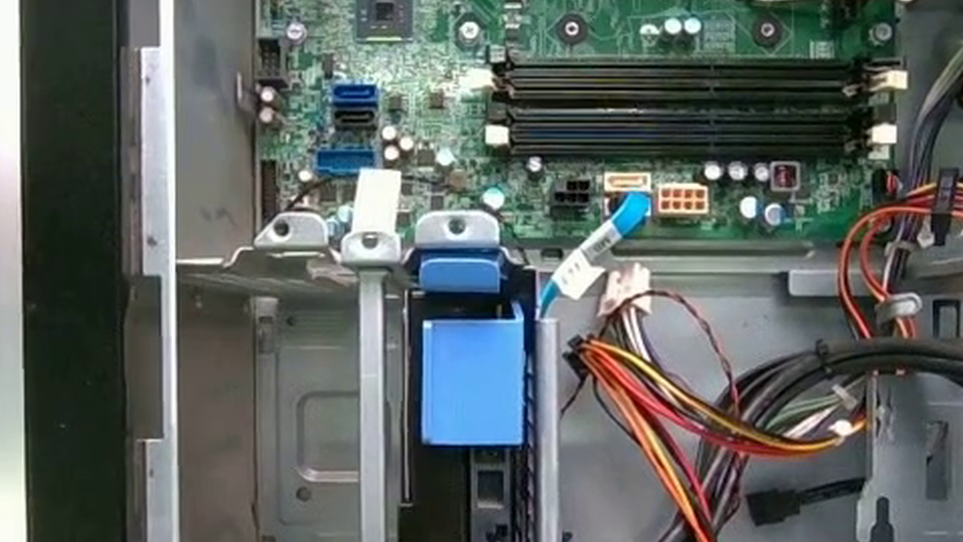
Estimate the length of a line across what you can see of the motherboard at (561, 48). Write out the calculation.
Real size ~ 24.5 cm
Edge pixels: (258, 48), (895, 48)
Size in the image = 895 - 258 = 637 px
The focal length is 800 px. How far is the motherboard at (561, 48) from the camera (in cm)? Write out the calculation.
Depth = focal length * real size / size in the image = 800 * 24.5 / 637 = 30.8 cm
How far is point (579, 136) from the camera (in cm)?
30.2
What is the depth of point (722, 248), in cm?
31.3
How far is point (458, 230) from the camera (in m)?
0.17
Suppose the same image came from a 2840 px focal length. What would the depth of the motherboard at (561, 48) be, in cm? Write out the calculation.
Depth = focal length * real size / size in the image = 2840 * 24.5 / 637 = 109.2 cm
